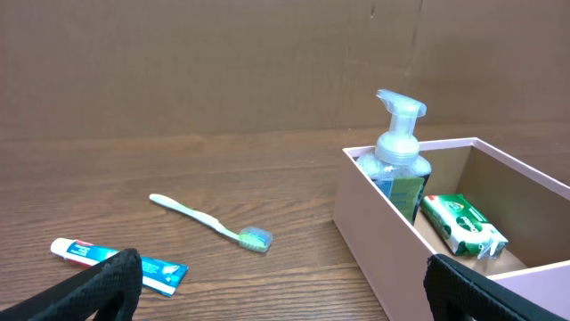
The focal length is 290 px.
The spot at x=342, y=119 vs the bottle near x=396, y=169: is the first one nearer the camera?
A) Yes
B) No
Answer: B
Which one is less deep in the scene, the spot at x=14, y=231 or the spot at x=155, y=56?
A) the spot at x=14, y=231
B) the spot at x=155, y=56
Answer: A
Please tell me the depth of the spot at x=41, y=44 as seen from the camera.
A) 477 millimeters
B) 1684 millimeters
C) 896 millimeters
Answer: A
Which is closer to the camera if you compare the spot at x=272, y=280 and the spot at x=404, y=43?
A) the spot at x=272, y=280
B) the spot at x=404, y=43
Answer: A
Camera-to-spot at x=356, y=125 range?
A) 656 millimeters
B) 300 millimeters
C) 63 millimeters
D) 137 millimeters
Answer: A
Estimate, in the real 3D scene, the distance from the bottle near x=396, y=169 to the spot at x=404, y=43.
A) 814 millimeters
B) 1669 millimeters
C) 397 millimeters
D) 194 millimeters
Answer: C
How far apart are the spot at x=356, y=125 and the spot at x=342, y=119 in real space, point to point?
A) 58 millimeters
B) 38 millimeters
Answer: B
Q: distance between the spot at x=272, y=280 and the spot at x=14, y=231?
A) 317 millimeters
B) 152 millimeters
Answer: A
